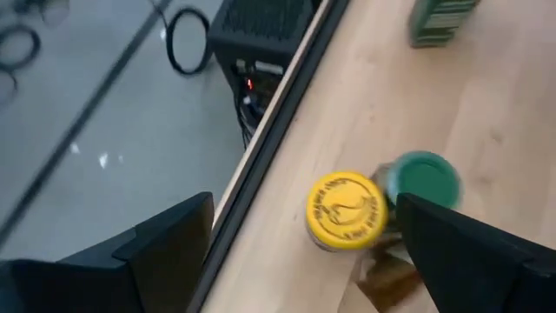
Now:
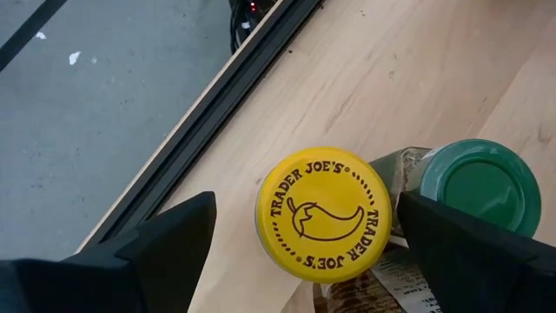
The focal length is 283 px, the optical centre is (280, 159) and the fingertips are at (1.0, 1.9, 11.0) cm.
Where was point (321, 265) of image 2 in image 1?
[355, 236]
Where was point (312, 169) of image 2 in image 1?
[330, 187]
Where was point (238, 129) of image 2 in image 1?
[272, 183]
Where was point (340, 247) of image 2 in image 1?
[361, 223]
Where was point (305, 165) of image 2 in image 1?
[326, 186]
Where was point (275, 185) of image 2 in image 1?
[313, 201]
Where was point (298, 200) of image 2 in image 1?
[328, 205]
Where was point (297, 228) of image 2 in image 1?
[333, 221]
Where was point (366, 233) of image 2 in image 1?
[372, 211]
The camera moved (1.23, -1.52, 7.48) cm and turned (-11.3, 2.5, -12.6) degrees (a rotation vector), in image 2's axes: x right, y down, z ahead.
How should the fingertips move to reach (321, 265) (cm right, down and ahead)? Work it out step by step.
Same point in image 1: (355, 236)
Lens distortion: small
Without the rotation = (355, 236) rotated by (11.3, -2.5, 12.6) degrees = (328, 191)
Shift in y = 191 - 265 = -74 px
Pixels from centre = 191 - 159 = 32 px
Depth = (focal length * move down - pixels from centre * move ahead) / shift = (283 * (-1.52) - 32 * 7.48) / (-74) = (-430.16 - 239.36) / (-74) = -669.52 / (-74) = 9.0 cm
Right of the camera = (x - centre x) * depth / focal length = (321 - 280) * 9.0 / 283 = 1.3 cm
Down from the camera = (y - centre y) * depth / focal length = (265 - 159) * 9.0 / 283 = 3.4 cm
From the fingertips = (right, down, depth) - fingertips = (1.3, 3.4, 9.0) - (1.0, 1.9, 11.0) = (0.3, 1.5, -2.0) cm
Is that point where the fingertips would close? yes
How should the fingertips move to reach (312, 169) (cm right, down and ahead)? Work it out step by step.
Same point in image 1: (330, 187)
Lens distortion: small
Without the rotation = (330, 187) rotated by (11.3, -2.5, 12.6) degrees = (316, 140)
Shift in y = 140 - 169 = -29 px
Pixels from centre = 140 - 159 = -19 px
Depth = (focal length * move down - pixels from centre * move ahead) / shift = (283 * (-1.52) - (-19) * 7.48) / (-29) = (-430.16 - (-142.12)) / (-29) = -288.04 / (-29) = 9.9 cm
Right of the camera = (x - centre x) * depth / focal length = (312 - 280) * 9.9 / 283 = 1.1 cm
Down from the camera = (y - centre y) * depth / focal length = (169 - 159) * 9.9 / 283 = 0.3 cm
From the fingertips = (right, down, depth) - fingertips = (1.1, 0.3, 9.9) - (1.0, 1.9, 11.0) = (0.1, -1.6, -1.1) cm
Is that point where the fingertips would close? maybe
